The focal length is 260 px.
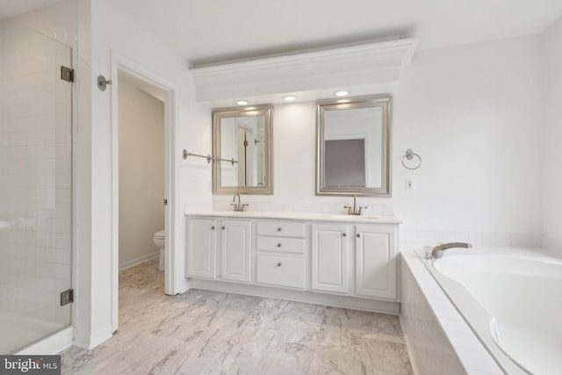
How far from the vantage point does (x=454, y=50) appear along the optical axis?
238 centimetres

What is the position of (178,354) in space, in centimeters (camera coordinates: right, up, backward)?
(-64, -104, -163)

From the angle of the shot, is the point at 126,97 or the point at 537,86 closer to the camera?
the point at 537,86

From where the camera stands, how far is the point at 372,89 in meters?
2.43

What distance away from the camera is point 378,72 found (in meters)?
2.26

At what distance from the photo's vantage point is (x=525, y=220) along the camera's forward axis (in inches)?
87.8

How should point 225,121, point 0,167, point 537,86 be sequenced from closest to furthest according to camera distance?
point 0,167, point 537,86, point 225,121

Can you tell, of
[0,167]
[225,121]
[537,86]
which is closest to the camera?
[0,167]

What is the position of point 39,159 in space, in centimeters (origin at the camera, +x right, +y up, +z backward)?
(-164, 19, -177)

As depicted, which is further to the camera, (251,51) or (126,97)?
(126,97)

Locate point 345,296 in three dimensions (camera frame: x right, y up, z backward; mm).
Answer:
(564, -951, -2281)

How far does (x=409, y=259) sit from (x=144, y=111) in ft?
11.9

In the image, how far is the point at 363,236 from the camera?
85.7 inches

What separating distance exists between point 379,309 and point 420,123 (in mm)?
1730

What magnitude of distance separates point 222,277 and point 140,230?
172cm

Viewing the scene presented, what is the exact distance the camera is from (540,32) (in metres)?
2.17

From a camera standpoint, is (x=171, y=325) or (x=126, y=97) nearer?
(x=171, y=325)

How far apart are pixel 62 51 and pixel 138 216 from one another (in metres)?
2.26

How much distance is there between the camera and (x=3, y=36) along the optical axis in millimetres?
1865

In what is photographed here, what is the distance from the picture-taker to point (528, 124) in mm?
2219

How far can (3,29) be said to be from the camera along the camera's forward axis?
1.90 m

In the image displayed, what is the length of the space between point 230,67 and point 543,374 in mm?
2979

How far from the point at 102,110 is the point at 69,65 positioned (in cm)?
35
